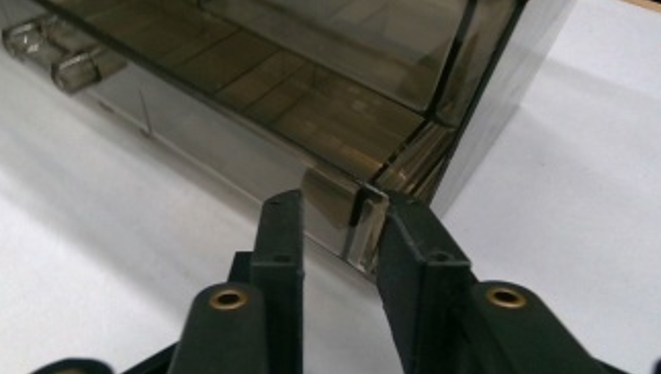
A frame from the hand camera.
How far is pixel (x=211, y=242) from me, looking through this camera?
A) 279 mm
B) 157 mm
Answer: B
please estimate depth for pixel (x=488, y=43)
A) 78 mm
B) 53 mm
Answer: A
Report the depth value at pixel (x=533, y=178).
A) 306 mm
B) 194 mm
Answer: B
